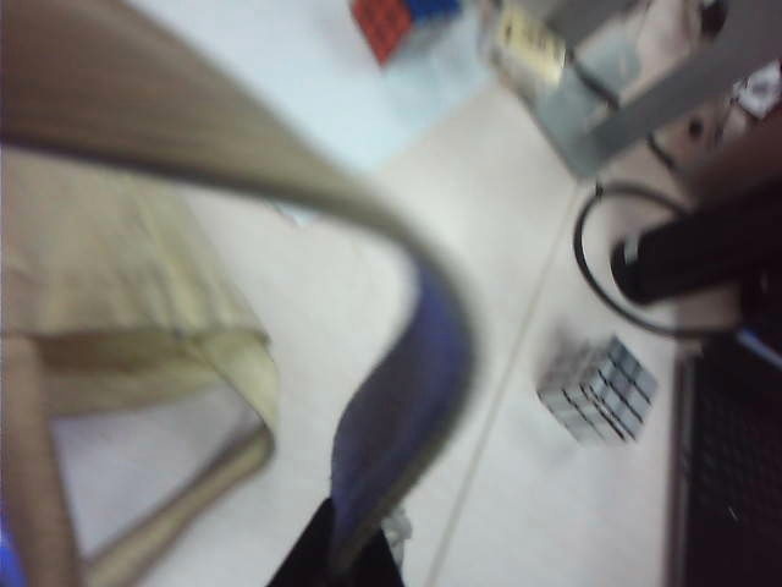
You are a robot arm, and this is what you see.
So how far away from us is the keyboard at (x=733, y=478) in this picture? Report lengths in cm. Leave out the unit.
53.4
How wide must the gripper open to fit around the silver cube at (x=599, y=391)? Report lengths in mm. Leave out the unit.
82
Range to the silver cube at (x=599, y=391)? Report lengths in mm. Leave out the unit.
427
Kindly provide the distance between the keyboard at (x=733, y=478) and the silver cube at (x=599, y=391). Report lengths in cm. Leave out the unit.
22.3
